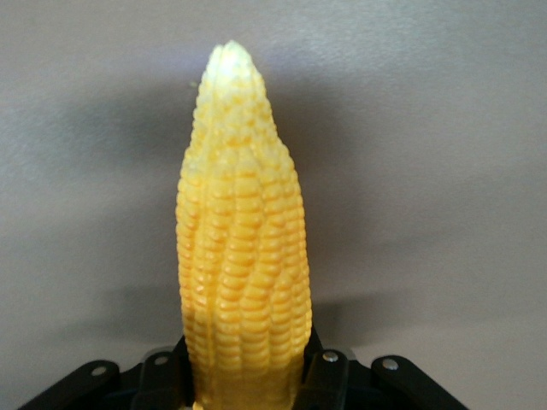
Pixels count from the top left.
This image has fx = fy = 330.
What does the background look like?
A plain grey surface
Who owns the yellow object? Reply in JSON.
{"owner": null, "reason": "can't tell from the photo"}
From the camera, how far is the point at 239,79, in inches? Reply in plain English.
The point at 239,79 is at a depth of 3.8 inches.
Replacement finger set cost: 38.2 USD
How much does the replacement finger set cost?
38.2 USD
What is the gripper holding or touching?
It appears to be holding an ear of yellow corn between its black fingers.
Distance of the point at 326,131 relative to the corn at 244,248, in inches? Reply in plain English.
distance from the corn at 244,248 to the point at 326,131 is roughly 2.2 inches
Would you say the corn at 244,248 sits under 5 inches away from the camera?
Yes
